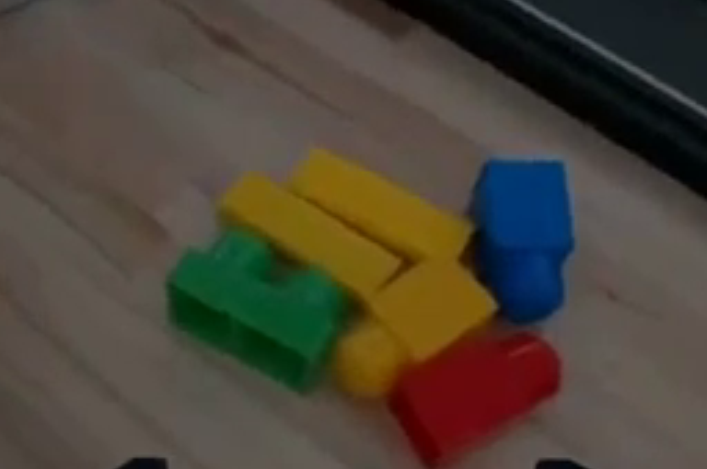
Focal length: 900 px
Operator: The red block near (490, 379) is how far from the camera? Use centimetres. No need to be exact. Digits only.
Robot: 32
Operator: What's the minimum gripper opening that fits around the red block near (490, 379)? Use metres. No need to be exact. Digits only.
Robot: 0.03
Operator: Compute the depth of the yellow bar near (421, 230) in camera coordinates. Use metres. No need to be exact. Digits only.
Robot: 0.36
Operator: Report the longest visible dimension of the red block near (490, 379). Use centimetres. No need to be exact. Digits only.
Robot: 6
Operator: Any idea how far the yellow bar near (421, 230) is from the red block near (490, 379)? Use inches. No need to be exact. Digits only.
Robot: 3
